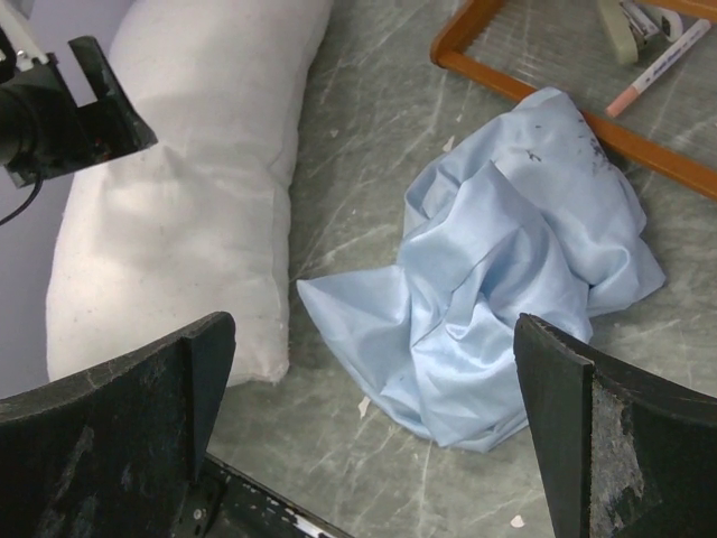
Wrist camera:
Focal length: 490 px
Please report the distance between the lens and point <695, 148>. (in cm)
40.9
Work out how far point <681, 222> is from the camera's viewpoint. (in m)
0.396
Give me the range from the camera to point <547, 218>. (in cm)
39.5
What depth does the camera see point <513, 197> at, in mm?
362
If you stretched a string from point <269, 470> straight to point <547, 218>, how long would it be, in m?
0.386
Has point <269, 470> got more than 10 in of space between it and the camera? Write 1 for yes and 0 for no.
1
